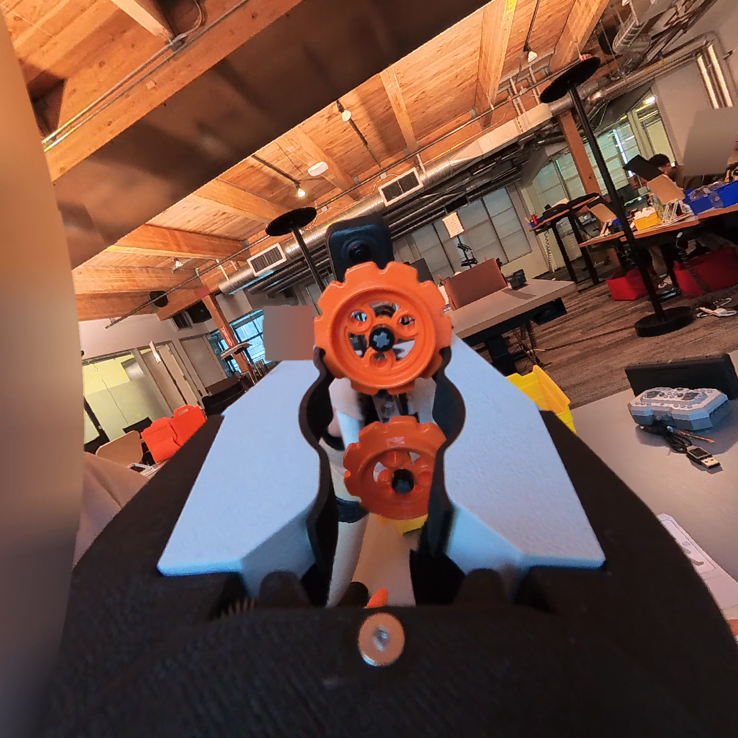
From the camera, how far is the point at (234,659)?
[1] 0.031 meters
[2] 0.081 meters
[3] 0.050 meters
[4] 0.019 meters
[3] 0.050 meters
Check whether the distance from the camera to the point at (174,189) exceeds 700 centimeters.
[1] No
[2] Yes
[1] No
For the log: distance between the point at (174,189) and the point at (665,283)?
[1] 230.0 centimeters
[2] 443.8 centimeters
[2] 443.8 centimeters
